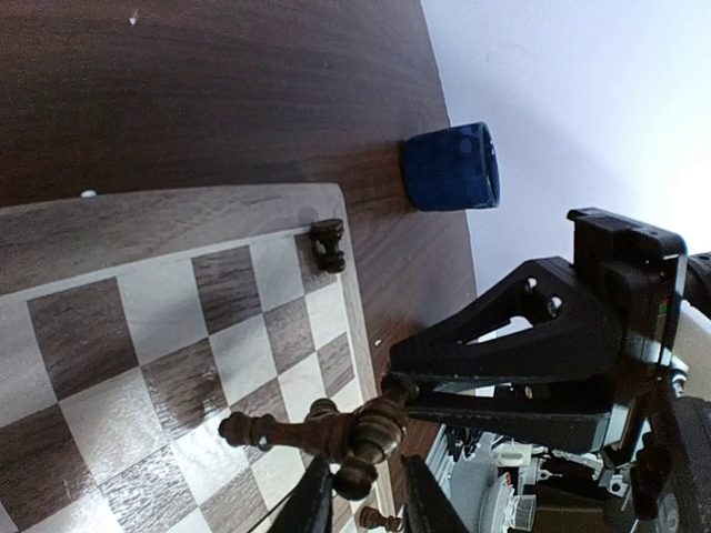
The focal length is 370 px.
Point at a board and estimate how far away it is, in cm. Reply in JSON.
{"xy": [161, 313], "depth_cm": 11.3}
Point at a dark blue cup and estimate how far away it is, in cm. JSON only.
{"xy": [450, 171], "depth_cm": 33.8}
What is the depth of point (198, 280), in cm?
12.8
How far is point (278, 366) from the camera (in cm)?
16.2
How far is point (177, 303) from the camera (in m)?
0.119
